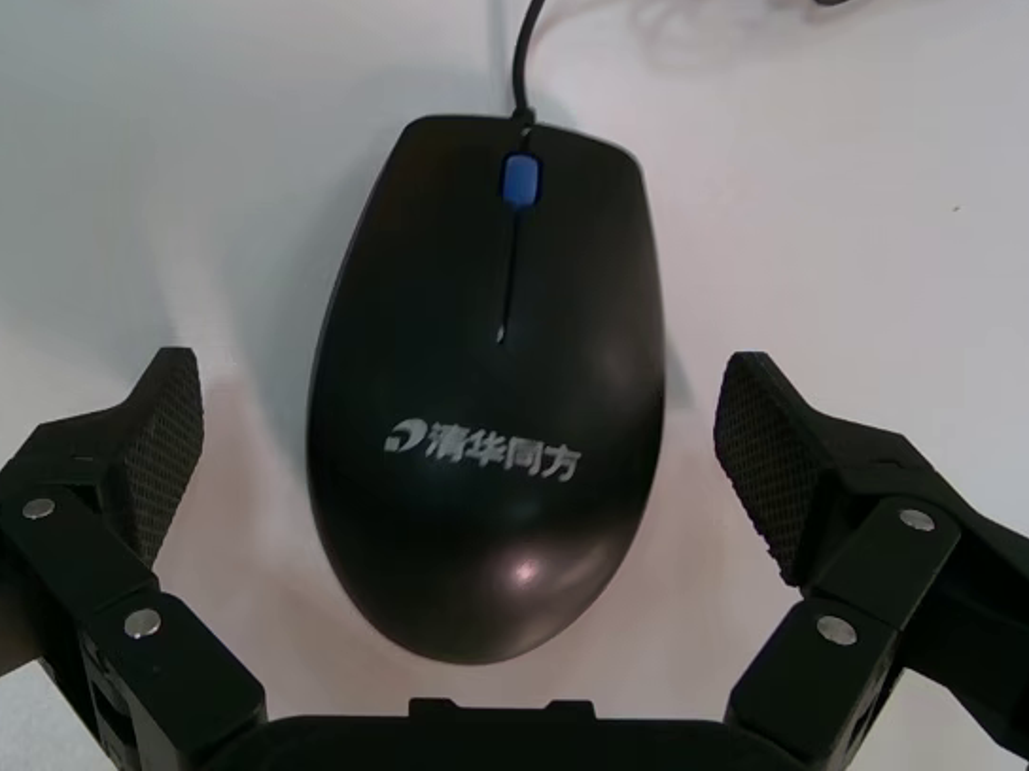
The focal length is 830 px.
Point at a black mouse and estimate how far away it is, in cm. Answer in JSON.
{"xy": [490, 354], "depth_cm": 13.8}
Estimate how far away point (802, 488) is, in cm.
11.8
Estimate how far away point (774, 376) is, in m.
0.135
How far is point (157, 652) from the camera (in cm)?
7.6
